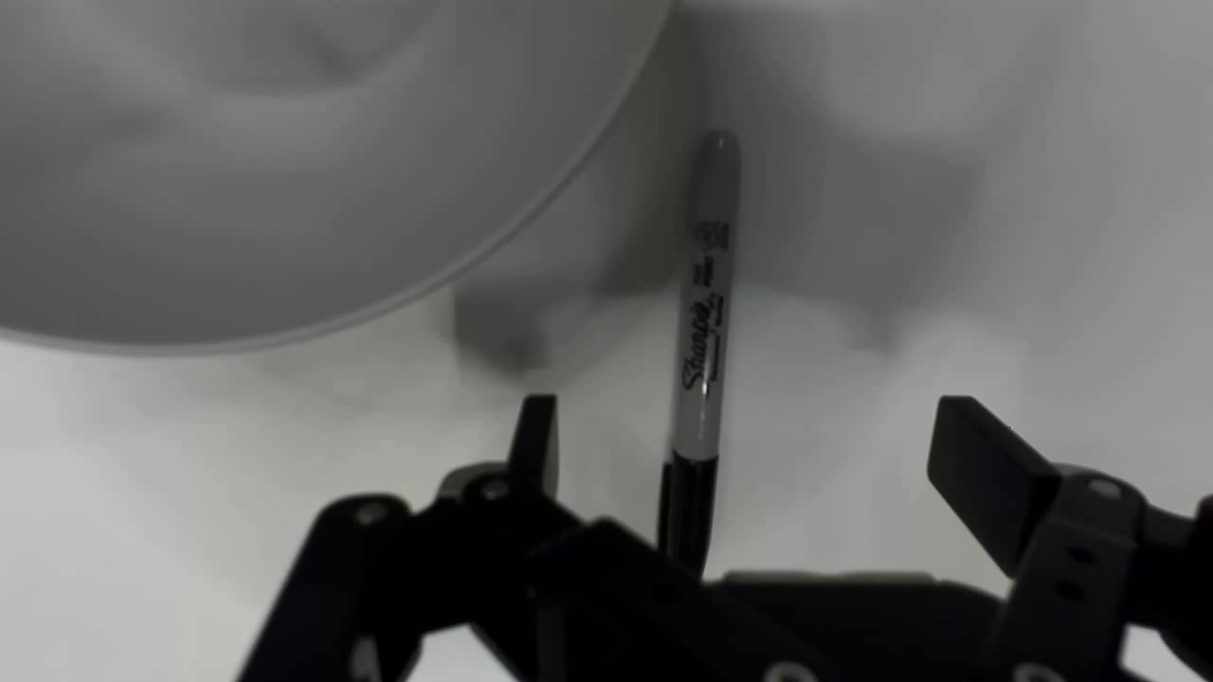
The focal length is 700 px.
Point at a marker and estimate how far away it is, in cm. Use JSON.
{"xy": [688, 472], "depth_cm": 19.8}
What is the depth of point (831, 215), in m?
0.183
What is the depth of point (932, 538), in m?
0.219
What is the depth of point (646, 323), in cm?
19.0
